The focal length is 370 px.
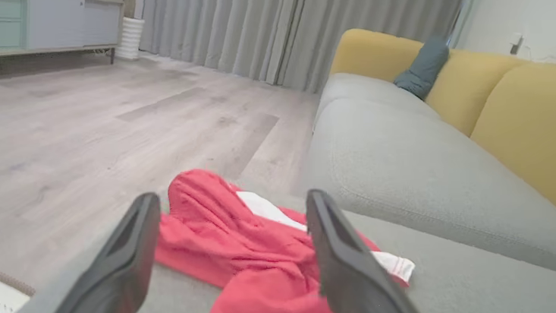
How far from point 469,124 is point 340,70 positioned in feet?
4.617

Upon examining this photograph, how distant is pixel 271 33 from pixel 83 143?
2811 mm

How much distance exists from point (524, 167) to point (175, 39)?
3590 millimetres

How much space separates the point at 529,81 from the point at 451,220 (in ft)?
3.078

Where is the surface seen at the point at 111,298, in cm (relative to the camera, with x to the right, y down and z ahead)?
(-3.3, 2.8, 6.8)

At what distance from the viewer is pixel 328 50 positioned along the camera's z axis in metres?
3.834

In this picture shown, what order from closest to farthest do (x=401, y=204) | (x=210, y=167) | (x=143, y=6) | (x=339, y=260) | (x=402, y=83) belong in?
(x=339, y=260)
(x=401, y=204)
(x=210, y=167)
(x=402, y=83)
(x=143, y=6)

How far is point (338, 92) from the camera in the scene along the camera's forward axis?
6.527 feet

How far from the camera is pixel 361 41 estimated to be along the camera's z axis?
2.916 metres

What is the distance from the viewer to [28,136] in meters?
1.347

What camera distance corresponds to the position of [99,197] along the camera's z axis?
108.4cm

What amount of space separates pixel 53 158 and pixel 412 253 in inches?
48.87

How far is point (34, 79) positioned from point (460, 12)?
351.0 cm

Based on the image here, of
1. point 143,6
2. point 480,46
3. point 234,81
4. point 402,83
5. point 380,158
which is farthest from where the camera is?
point 143,6

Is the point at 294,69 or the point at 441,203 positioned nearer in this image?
the point at 441,203

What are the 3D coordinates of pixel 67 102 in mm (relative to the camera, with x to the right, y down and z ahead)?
(-1098, -287, 1817)

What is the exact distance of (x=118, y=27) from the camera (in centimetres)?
291.4

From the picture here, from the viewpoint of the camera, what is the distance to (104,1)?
2.631 m

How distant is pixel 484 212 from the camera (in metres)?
0.743

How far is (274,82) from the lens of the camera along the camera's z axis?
3.936m

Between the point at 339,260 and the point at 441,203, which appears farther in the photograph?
the point at 441,203

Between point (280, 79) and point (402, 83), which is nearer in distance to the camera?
point (402, 83)

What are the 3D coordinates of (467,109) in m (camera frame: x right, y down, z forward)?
(0.848, -0.209, 1.788)
